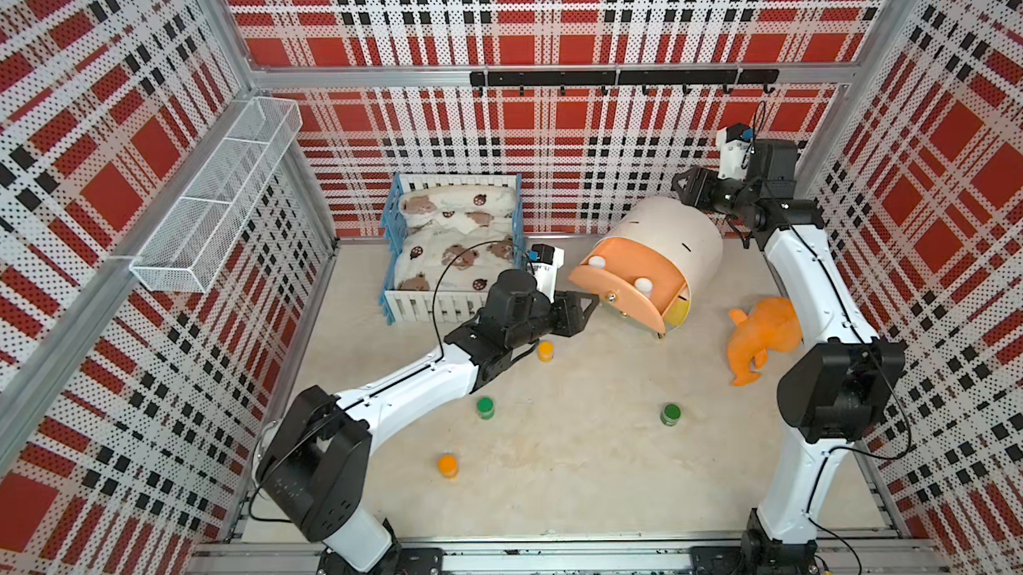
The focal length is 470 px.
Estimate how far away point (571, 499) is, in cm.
82.5
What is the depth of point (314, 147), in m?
1.088
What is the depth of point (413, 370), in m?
0.550
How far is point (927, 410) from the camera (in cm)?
78.4
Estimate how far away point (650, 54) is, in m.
0.907
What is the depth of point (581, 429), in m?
0.908
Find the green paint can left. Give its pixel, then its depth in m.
(485, 407), 0.901 m
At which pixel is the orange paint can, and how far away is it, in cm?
(447, 466), 83.4 cm
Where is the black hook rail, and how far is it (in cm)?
(602, 78), 89.8 cm
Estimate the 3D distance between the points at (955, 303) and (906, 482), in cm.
34.1
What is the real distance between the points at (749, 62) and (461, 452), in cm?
94.8
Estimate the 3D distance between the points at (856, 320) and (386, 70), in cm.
89.5
